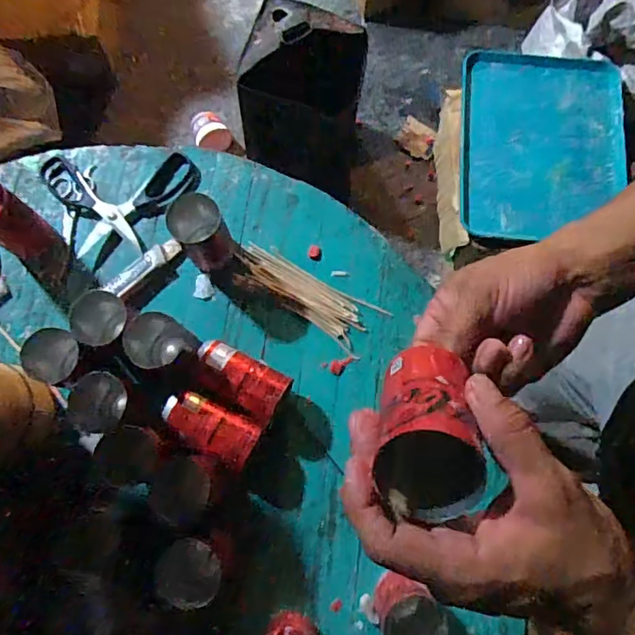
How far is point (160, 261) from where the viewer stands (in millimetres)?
595

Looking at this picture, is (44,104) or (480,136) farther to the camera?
(44,104)

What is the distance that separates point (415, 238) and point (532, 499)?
1.25 metres

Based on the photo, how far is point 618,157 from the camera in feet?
3.81

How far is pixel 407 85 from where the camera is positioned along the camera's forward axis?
149.0cm

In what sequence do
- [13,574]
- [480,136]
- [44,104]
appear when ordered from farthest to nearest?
[44,104] > [480,136] > [13,574]

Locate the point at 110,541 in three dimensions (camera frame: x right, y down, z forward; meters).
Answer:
(-0.189, 0.204, 0.487)

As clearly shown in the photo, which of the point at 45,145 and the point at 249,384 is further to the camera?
the point at 45,145

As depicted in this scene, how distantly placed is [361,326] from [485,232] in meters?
0.65

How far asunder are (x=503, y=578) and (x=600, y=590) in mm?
47

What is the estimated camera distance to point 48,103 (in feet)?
4.29

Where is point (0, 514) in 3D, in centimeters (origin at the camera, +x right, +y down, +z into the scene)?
(-26.9, 16.7, 45.3)

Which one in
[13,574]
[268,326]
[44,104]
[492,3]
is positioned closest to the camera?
[13,574]

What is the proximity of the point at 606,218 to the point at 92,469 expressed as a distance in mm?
472

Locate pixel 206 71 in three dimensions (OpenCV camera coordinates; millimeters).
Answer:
(-315, -696, 1510)

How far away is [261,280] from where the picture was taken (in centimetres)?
59.8

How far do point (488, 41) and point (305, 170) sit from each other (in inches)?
26.21

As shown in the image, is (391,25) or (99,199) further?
(391,25)

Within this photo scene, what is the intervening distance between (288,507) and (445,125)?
3.172ft

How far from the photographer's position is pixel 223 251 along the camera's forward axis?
60.0 cm

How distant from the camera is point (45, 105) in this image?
1.30 m

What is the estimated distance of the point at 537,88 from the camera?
120.7 centimetres

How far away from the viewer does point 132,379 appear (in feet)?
1.68
